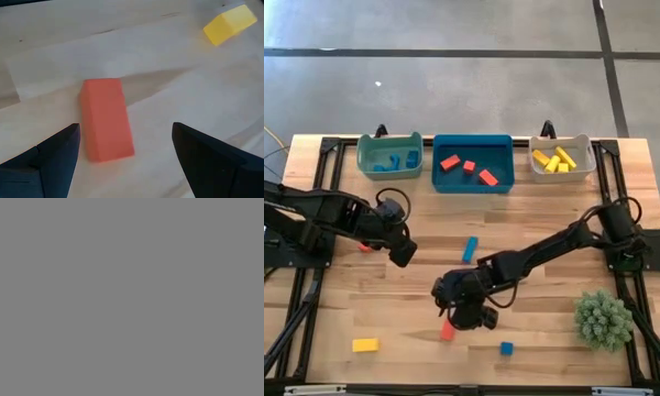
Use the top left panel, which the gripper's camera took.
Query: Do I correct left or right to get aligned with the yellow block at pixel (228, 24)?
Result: right
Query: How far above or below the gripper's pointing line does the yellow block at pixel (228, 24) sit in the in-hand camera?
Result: up by 6.7 cm
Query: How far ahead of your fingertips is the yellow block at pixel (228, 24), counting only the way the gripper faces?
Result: ~14.7 cm
